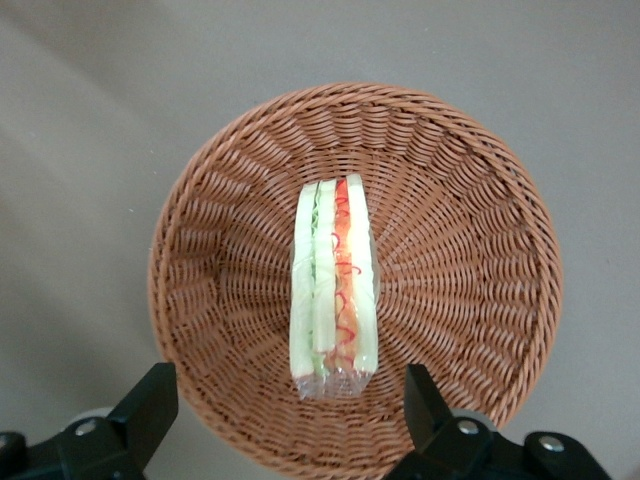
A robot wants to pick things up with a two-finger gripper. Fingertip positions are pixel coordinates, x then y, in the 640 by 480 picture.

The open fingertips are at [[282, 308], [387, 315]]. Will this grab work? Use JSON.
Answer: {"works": true}

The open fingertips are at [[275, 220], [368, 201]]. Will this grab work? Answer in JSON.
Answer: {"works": false, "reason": "slips"}

